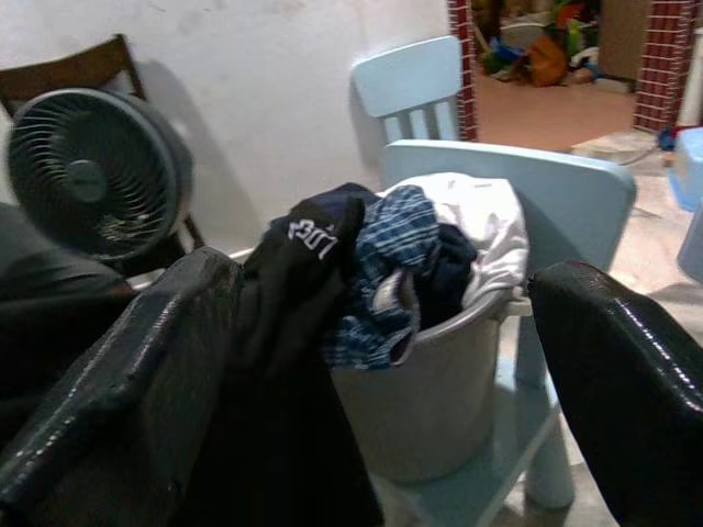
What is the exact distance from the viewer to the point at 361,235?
1.383 ft

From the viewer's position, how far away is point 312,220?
0.464 meters

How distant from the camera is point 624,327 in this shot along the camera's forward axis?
6.9cm

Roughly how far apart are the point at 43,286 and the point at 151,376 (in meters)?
0.900

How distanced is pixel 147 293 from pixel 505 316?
42.7 cm

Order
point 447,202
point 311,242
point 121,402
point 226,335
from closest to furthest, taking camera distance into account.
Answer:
point 121,402, point 226,335, point 311,242, point 447,202

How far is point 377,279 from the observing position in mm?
401

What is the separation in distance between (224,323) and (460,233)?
1.467 feet

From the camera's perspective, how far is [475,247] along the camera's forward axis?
1.641 feet

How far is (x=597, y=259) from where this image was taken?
52.6cm

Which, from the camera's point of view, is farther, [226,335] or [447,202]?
[447,202]

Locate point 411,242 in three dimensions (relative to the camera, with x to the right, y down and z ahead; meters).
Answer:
(0.056, -0.015, 0.408)

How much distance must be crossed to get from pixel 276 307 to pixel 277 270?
3.5cm

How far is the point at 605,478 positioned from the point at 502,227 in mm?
444

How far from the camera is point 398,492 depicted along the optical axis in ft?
2.042

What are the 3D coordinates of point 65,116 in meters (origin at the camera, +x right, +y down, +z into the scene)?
(-0.400, -0.199, 0.623)

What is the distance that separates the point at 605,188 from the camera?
0.491 metres

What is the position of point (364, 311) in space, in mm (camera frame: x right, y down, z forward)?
(12, 48, 403)

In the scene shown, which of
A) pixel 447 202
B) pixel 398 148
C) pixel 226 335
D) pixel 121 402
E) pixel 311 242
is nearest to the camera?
pixel 121 402

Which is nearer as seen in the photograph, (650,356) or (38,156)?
(650,356)

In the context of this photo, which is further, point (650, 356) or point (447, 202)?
point (447, 202)

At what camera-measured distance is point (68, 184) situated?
2.124ft

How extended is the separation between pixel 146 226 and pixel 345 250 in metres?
0.401
